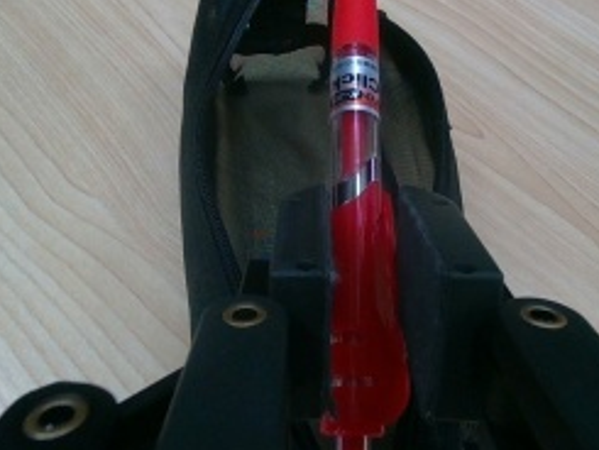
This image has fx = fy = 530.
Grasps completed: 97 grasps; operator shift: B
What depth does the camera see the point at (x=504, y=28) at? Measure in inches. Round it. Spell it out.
twelve inches
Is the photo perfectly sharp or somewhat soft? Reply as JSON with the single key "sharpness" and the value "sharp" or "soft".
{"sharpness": "soft"}
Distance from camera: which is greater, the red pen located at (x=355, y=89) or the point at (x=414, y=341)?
the red pen located at (x=355, y=89)
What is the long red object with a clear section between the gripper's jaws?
It is a red pen.
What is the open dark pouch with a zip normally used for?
It is normally used for storing and carrying small items.
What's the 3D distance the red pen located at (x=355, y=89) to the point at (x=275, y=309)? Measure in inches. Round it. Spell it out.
three inches
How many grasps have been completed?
97 grasps
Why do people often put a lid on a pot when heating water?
A lid keeps the heat in, so the water boils sooner.
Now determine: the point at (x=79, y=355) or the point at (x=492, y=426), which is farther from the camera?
the point at (x=79, y=355)
